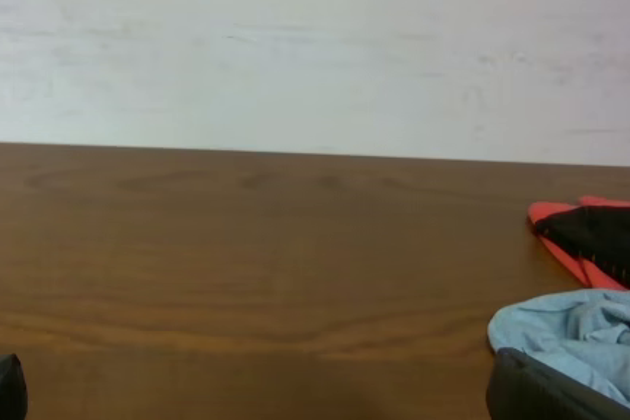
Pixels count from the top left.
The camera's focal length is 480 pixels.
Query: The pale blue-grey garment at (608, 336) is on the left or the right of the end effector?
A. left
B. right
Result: B.
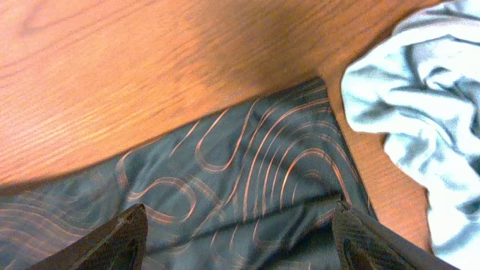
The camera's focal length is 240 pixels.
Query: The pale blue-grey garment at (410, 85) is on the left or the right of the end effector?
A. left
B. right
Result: B.
